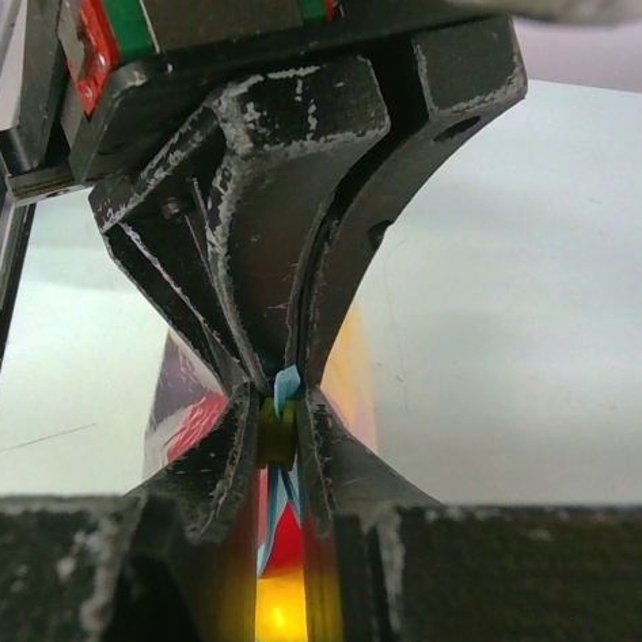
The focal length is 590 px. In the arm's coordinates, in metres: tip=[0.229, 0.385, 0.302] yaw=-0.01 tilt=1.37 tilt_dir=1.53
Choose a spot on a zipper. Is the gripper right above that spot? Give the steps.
Zipper: at (287, 387)
Where the gripper would land: (279, 395)
Gap right in the image ≈ -0.001 m
Gap up in the image ≈ -0.005 m
Image right, in the arm's axes = (cos(yaw), sin(yaw)) = (cos(-0.01), sin(-0.01)) = (1.000, -0.010)
Image up, in the arm's axes = (-sin(yaw), cos(yaw)) = (0.010, 1.000)
Move = gap right × image right + gap up × image up = -0.001 × (1.000, -0.010) + (-0.005) × (0.010, 1.000) = (-0.001, -0.005) m
New position = tip + move = (0.229, 0.385) + (-0.001, -0.005) = (0.228, 0.380) m
Length of the move = √((-0.001)² + (-0.005)²) = 0.005 m
Lined up (within 0.02 m)? 0.005 < 0.02, so yes
